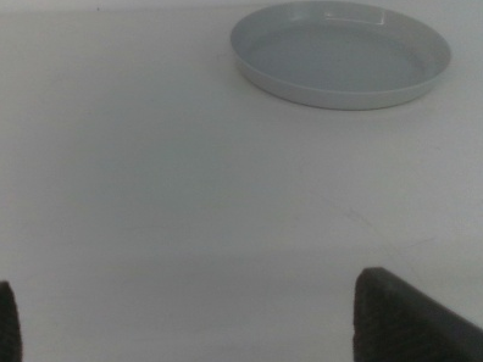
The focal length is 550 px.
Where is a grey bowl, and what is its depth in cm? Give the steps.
Position in the image: (337, 55)
Endpoints: (237, 55), (450, 55)
Size in pixels = 450 - 237 = 213 px
Actual size: about 17.6 cm
Distance = focal length * actual size / size in pixels = 550 * 17.6 / 213 = 45.4 cm
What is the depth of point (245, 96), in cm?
44.6
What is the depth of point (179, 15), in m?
0.592
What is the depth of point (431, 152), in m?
0.378
